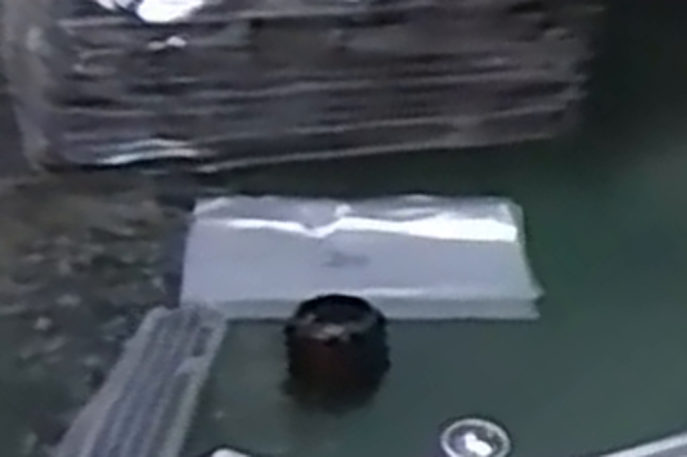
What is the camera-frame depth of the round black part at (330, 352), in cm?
87.5
